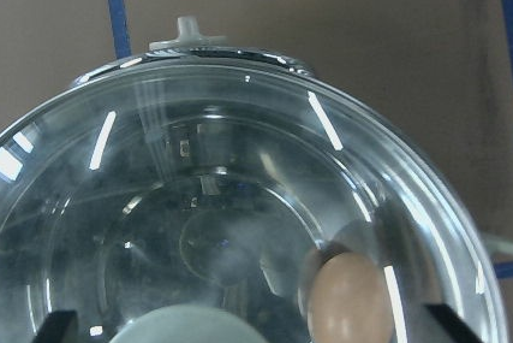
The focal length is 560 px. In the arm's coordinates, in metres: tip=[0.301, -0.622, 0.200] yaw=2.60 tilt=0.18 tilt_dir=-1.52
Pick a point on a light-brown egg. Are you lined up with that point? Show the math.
Light-brown egg: pixel (350, 318)
Where the gripper would land: (252, 231)
Gap right in the picture ≈ 0.049 m
Gap up in the picture ≈ -0.036 m
Picture right, in the arm's axes = (cos(yaw), sin(yaw)) = (cos(2.60), sin(2.60)) = (-0.857, 0.516)
Picture up, in the arm's axes = (-sin(yaw), cos(yaw)) = (-0.516, -0.857)
Move = gap right · picture right + gap up · picture up = 0.049 · (-0.857, 0.516) + (-0.036) · (-0.516, -0.857) = (-0.023, 0.056) m
Target = tip + move = (0.301, -0.622) + (-0.023, 0.056) = (0.278, -0.566) m
Distance to move = √((-0.023)² + 0.056²) = 0.061 m
Lined up (within 0.02 m)? 0.061 ≥ 0.02, so no
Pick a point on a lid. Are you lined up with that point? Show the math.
Lid: pixel (214, 181)
Where the gripper would land: (252, 231)
Gap right in the picture ≈ -0.020 m
Gap up in the picture ≈ 0.030 m
Picture right, in the arm's axes = (cos(yaw), sin(yaw)) = (cos(2.60), sin(2.60)) = (-0.857, 0.516)
Picture up, in the arm's axes = (-sin(yaw), cos(yaw)) = (-0.516, -0.857)
Move = gap right · picture right + gap up · picture up = -0.020 · (-0.857, 0.516) + 0.030 · (-0.516, -0.857) = (0.002, -0.036) m
Target = tip + move = (0.301, -0.622) + (0.002, -0.036) = (0.303, -0.658) m
Distance to move = √(0.002² + (-0.036)²) = 0.036 m
Lined up (within 0.02 m)? 0.036 ≥ 0.02, so no
